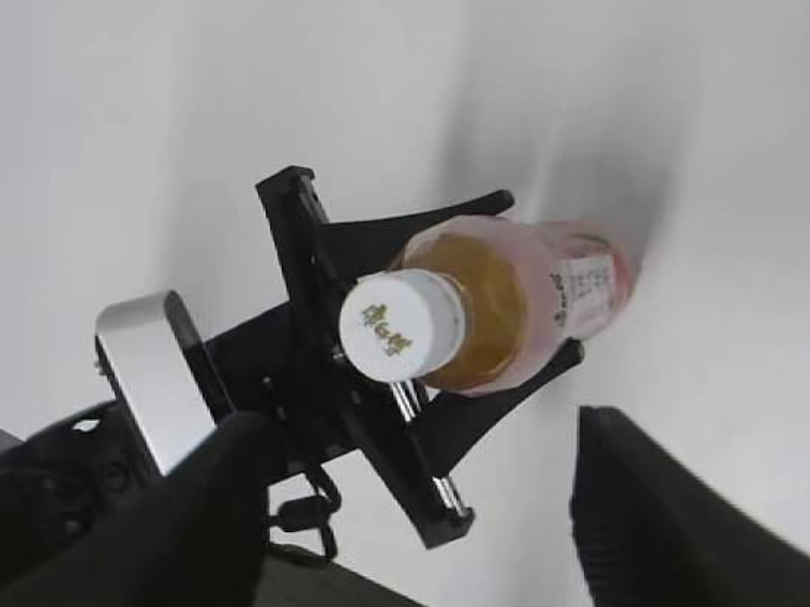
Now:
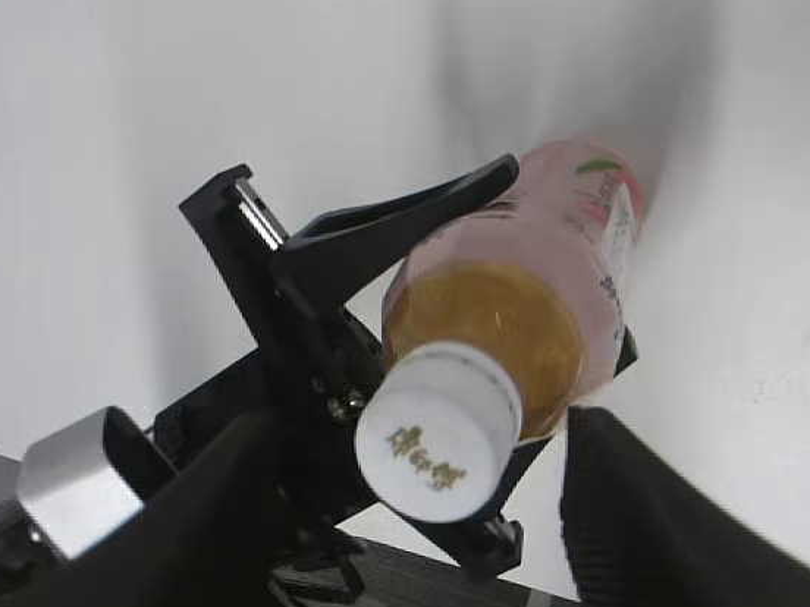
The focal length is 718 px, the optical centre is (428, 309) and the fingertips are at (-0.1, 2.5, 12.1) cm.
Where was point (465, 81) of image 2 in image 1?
[472, 145]
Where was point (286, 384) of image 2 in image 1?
[305, 332]
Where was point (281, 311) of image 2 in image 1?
[311, 277]
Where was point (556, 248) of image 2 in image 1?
[526, 247]
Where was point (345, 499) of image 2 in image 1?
[331, 436]
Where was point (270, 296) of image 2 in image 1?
[307, 263]
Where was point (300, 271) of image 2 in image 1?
[334, 244]
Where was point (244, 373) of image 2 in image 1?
[274, 320]
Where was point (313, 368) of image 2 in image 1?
[326, 325]
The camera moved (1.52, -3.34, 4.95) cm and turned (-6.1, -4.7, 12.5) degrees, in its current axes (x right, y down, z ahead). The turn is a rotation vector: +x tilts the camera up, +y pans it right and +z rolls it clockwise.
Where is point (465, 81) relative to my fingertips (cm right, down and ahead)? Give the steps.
Same point in image 1: (472, 145)
Lens distortion: small
Corrected for the turn = (472, 145) rotated by (6.1, 4.7, -12.5) degrees = (487, 49)
Shift in y = 49 − 81 = -32 px
Pixels from centre = 49 − 309 = -260 px
Depth = (focal length × move down − pixels from centre × move ahead) ÷ shift = (718 × (-3.34) − (-260) × 4.95) ÷ (-32) = (-2398.12 − (-1287)) ÷ (-32) = -1111.12 ÷ (-32) = 34.7 cm
Right of the camera = (x − centre x) × depth ÷ focal length = (465 − 428) × 34.7 ÷ 718 = 1.8 cm
Down from the camera = (y − centre y) × depth ÷ focal length = (81 − 309) × 34.7 ÷ 718 = -11.0 cm
From the fingertips = (right, down, depth) − fingertips = (1.8, -11.0, 34.7) − (-0.1, 2.5, 12.1) = (1.9, -13.5, 22.6) cm
Is that point where the fingertips would close? no
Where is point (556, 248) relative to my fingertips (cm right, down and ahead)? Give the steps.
Same point in image 1: (526, 247)
Lens distortion: small
Corrected for the turn = (526, 247) rotated by (6.1, 4.7, -12.5) degrees = (564, 141)
Shift in y = 141 − 248 = -107 px
Pixels from centre = 141 − 309 = -168 px
Depth = (focal length × move down − pixels from centre × move ahead) ÷ shift = (718 × (-3.34) − (-168) × 4.95) ÷ (-107) = (-2398.12 − (-831.6)) ÷ (-107) = -1566.52 ÷ (-107) = 14.6 cm
Right of the camera = (x − centre x) × depth ÷ focal length = (556 − 428) × 14.6 ÷ 718 = 2.6 cm
Down from the camera = (y − centre y) × depth ÷ focal length = (248 − 309) × 14.6 ÷ 718 = -1.2 cm
From the fingertips = (right, down, depth) − fingertips = (2.6, -1.2, 14.6) − (-0.1, 2.5, 12.1) = (2.7, -3.7, 2.5) cm
Is that point where the fingertips would close? no
